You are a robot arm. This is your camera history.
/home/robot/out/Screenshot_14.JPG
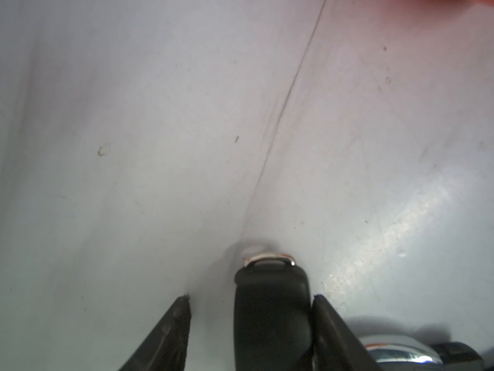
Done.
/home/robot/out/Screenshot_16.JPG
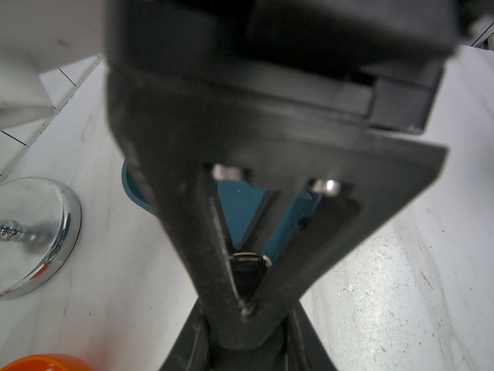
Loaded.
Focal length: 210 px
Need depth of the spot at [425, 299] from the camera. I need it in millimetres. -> 239 mm
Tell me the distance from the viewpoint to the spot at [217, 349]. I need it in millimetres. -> 78 mm
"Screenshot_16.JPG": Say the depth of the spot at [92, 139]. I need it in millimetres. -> 323 mm
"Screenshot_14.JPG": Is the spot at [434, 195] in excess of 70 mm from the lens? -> yes
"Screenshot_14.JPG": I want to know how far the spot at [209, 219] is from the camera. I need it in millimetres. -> 94 mm
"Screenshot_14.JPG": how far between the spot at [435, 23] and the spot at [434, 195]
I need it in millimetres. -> 69 mm
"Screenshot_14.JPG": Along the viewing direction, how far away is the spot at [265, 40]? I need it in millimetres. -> 87 mm
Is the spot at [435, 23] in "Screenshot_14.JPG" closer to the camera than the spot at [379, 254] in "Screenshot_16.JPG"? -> yes
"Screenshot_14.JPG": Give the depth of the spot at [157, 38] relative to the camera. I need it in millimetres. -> 86 mm
